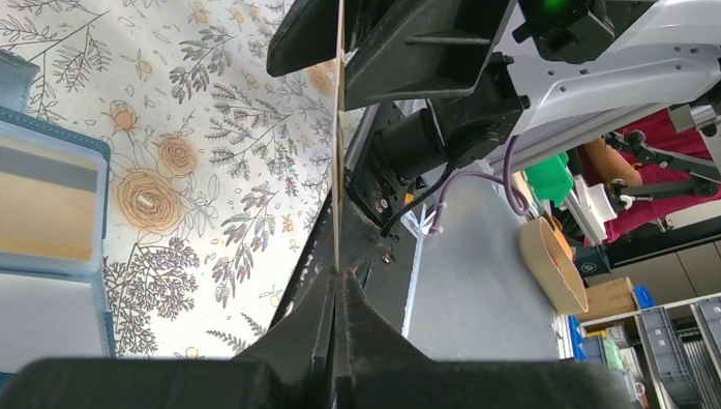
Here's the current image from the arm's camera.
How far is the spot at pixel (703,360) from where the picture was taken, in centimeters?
The spot at pixel (703,360) sits about 307.9 cm away.

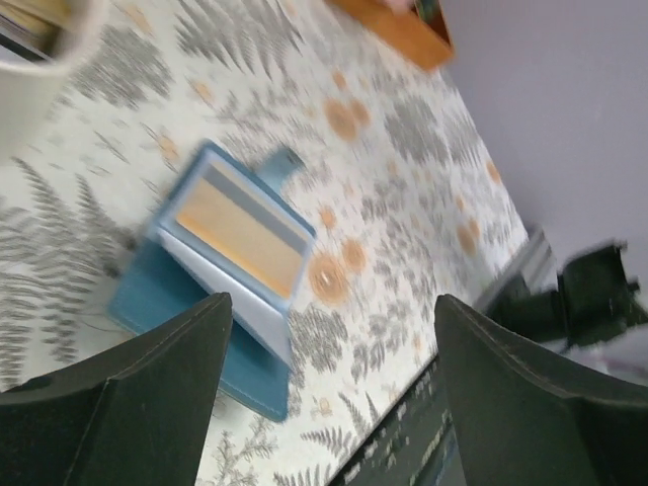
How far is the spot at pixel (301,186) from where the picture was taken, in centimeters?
The spot at pixel (301,186) sits about 34.6 cm away.

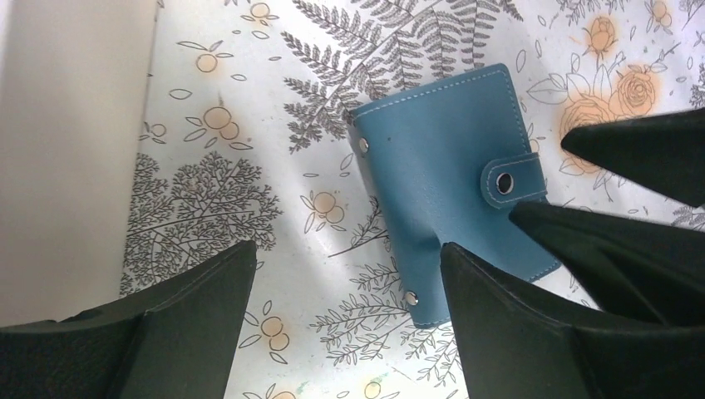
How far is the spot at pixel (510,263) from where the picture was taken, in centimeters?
The spot at pixel (510,263) sits about 16.4 cm away.

